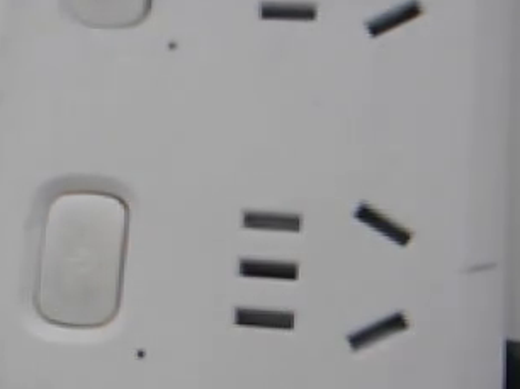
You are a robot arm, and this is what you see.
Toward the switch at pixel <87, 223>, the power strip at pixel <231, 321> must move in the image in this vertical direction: up.
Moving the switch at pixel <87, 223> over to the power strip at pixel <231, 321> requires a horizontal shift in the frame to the right.
